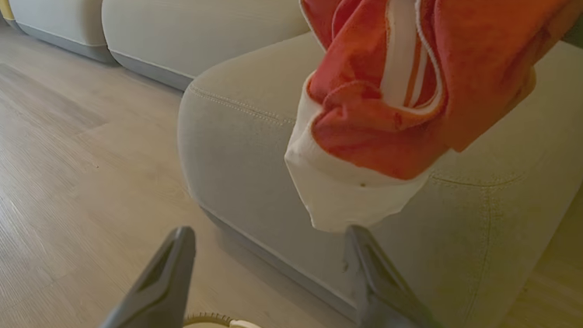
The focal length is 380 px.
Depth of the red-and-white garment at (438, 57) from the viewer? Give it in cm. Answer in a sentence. I'd estimate 16.4 centimeters.
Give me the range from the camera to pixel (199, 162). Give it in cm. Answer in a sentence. I'd estimate 64.5 centimeters.
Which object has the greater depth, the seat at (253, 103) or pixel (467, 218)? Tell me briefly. Probably the seat at (253, 103).
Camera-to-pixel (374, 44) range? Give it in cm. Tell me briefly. 18.0 centimeters from the camera.
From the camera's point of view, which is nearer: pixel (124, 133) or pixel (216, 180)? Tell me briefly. Looks like pixel (216, 180).
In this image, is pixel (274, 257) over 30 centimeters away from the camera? Yes.
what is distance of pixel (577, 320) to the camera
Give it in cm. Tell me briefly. Close to 61.9 centimeters.
